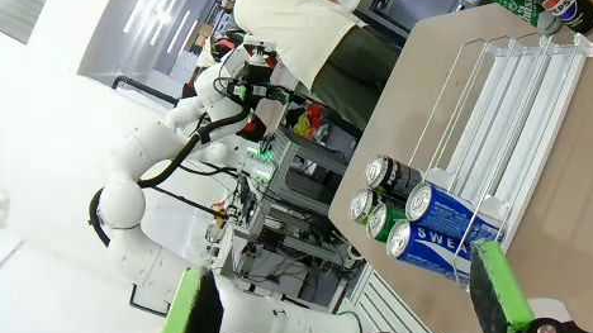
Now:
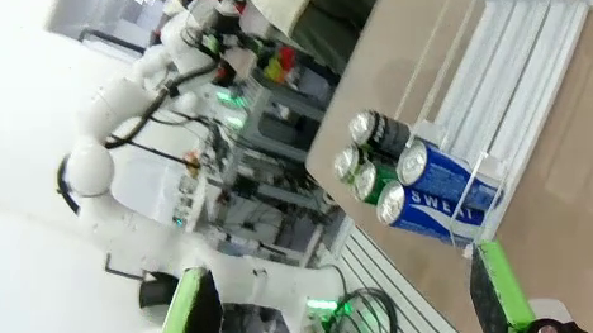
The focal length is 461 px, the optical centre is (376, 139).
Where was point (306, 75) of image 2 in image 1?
[333, 132]
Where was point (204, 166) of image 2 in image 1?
[231, 217]
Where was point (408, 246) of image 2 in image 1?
[417, 284]
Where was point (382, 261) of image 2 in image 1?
[397, 305]
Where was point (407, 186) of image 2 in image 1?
[413, 222]
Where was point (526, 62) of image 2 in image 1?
[529, 111]
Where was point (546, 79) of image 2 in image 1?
[546, 125]
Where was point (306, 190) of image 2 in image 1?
[330, 245]
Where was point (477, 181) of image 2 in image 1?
[479, 220]
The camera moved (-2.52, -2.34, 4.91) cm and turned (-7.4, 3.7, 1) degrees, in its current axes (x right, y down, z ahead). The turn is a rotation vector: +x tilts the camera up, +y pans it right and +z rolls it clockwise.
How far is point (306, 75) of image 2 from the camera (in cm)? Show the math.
In image 1: (333, 132)
Lens distortion: small
Without the rotation = (333, 132) rotated by (7.4, -3.7, -1) degrees = (301, 73)
Shift in x = 301 - 306 = -5 px, too small to triangulate
Estimated depth: about 386.4 cm
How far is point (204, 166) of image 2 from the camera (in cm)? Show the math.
In image 1: (231, 217)
Lens distortion: too large to triangulate
Estimated depth: about 290.9 cm
